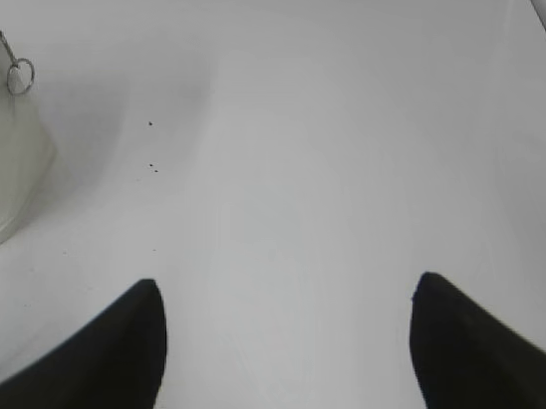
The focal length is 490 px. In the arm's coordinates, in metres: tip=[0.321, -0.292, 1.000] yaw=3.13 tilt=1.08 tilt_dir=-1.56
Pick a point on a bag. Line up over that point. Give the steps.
Bag: pixel (0, 154)
Spot straight below the gripper: below the picture
Offset right in the picture ~ -0.209 m
Offset up in the picture ~ 0.198 m
Picture right, in the arm's axes = (cos(yaw), sin(yaw)) = (cos(3.13), sin(3.13)) = (-1.000, 0.012)
Picture up, in the arm's axes = (-sin(yaw), cos(yaw)) = (-0.012, -1.000)
Move = offset right * picture right + offset up * picture up = -0.209 * (-1.000, 0.012) + 0.198 * (-0.012, -1.000) = (0.207, -0.201) m
Goal = tip + move = (0.321, -0.292) + (0.207, -0.201) = (0.528, -0.493) m
Length of the move = sqrt(0.207**2 + (-0.201)**2) = 0.289 m
Lined up before moving (within 0.02 m)? 0.289 >= 0.02, so no
